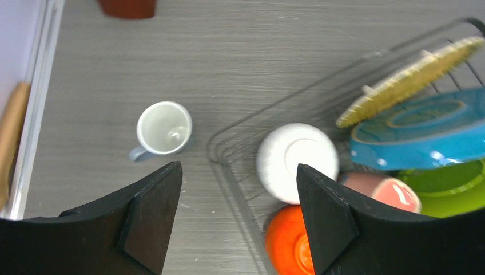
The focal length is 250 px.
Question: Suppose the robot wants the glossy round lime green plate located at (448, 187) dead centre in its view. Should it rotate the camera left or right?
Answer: right

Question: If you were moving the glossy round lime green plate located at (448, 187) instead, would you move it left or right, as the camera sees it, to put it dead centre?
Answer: left

